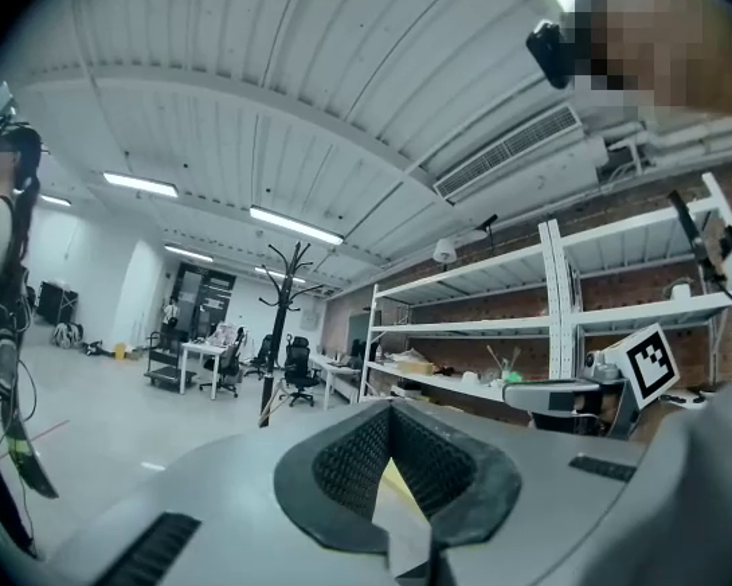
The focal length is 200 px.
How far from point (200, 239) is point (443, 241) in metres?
5.274

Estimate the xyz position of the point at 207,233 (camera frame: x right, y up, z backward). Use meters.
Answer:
(-3.405, 1.301, -3.738)

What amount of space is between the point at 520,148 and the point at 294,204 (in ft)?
8.556

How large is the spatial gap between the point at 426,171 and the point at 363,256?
81.36 inches

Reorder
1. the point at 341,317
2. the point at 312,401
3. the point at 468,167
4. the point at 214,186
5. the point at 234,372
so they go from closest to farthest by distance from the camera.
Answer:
the point at 468,167 → the point at 214,186 → the point at 234,372 → the point at 312,401 → the point at 341,317

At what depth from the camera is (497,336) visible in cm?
159.9

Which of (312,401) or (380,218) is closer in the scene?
(380,218)

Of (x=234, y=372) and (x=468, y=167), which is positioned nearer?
(x=468, y=167)

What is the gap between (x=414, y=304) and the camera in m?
2.751

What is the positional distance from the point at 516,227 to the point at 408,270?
5.725ft

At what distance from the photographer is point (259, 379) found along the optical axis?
14.154ft

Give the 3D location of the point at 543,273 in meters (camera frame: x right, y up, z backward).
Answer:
(1.293, 0.160, -1.172)

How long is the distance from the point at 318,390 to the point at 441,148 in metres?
4.729

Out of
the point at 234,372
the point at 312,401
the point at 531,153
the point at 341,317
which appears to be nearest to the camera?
the point at 531,153

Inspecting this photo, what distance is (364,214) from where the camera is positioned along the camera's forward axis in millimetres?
2641

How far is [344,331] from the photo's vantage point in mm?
4871

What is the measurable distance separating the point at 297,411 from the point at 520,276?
342.6cm

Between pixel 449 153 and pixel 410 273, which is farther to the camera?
pixel 410 273

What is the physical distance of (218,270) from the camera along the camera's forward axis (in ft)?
17.718

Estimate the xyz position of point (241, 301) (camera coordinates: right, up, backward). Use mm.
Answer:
(-3709, -228, -5575)

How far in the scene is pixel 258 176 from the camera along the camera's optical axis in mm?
2131

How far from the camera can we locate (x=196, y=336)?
2.837 meters

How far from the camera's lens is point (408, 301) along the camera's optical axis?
2.640 metres
